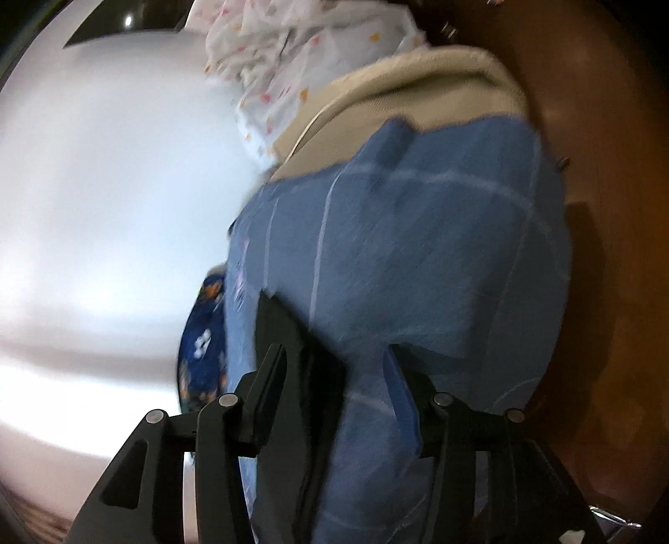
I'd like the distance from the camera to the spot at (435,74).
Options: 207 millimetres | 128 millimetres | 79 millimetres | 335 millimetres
207 millimetres
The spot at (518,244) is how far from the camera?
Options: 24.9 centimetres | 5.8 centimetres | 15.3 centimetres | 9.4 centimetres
9.4 centimetres
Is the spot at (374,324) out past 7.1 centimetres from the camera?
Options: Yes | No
Yes
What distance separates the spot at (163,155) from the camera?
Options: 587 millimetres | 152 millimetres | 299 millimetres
587 millimetres
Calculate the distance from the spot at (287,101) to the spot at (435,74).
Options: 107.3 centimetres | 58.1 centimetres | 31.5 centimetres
31.5 centimetres
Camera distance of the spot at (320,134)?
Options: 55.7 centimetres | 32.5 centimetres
32.5 centimetres
